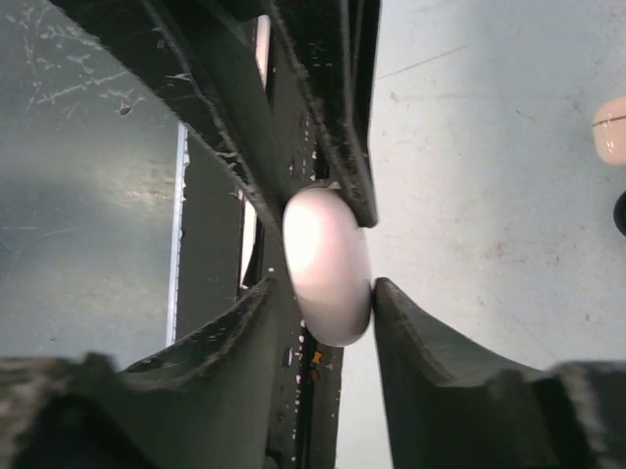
[request] For this image, determine the depth of the spot at pixel x=446, y=279.
[reply] about 30.8cm
[request] Range to the spot at pixel x=180, y=193?
[reply] about 37.5cm
[request] Where along the depth axis is the spot at pixel x=146, y=176, counting from the camera?
[reply] about 38.6cm
[request] What depth does the camera see the spot at pixel x=624, y=106 at?
[reply] about 25.2cm
[request] Tell me the distance between the camera and the spot at pixel x=264, y=120.
[reply] about 14.3cm
[request] Distance of the spot at pixel x=209, y=54 from camera < 4.9cm? Reply YES or NO.
[reply] NO
[request] what depth is the spot at pixel x=130, y=81 at
[reply] about 39.0cm
